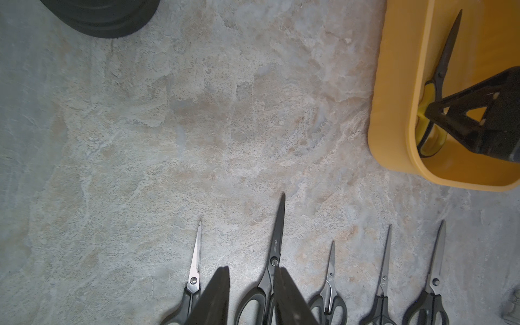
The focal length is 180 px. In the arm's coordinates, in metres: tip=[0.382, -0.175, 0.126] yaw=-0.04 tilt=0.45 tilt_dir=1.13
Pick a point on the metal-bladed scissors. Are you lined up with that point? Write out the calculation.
Metal-bladed scissors: at (188, 302)
Going straight down, the gripper lands at: (237, 208)
Offset right in the image ~ -0.053 m
Offset up in the image ~ -0.093 m
Image right, in the arm's axes = (cos(yaw), sin(yaw)) = (cos(-0.04), sin(-0.04)) = (0.999, -0.040)
Image up, in the arm's axes = (-sin(yaw), cos(yaw)) = (0.040, 0.999)
Move = offset right * image right + offset up * image up = -0.053 * (0.999, -0.040) + (-0.093) * (0.040, 0.999) = (-0.057, -0.091) m
New position = tip + move = (0.382, -0.175) + (-0.057, -0.091) = (0.325, -0.266) m
Distance to move = sqrt((-0.057)**2 + (-0.091)**2) = 0.107 m
Lined up (within 0.02 m)? 0.107 >= 0.02, so no
